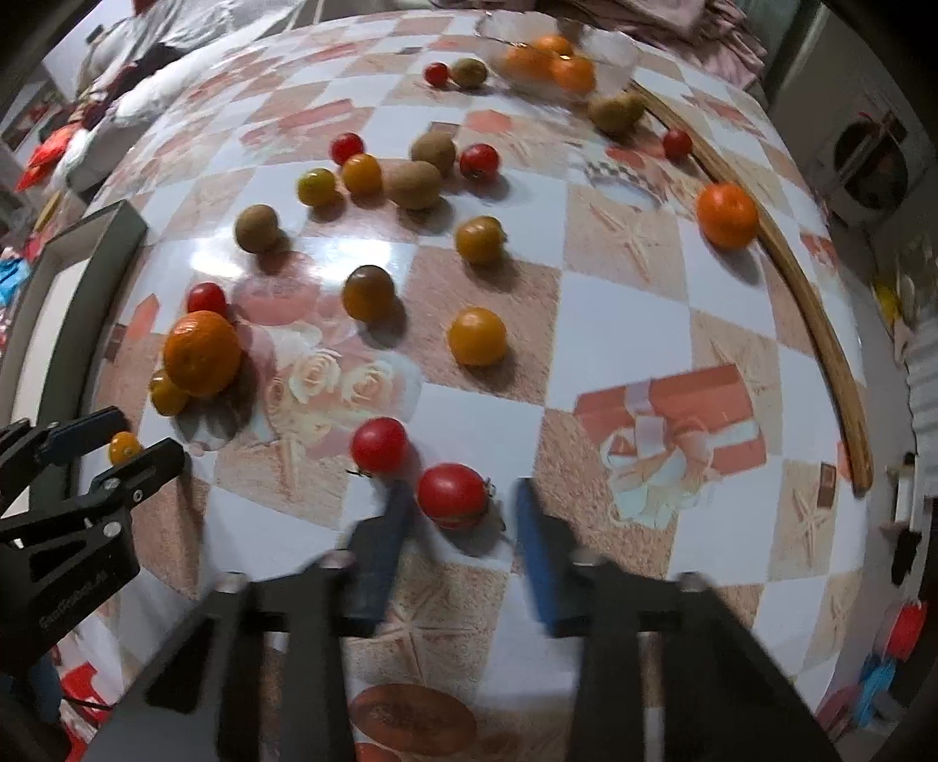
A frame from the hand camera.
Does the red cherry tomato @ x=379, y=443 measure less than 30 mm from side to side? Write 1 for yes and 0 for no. 1
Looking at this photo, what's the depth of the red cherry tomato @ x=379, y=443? 113 mm
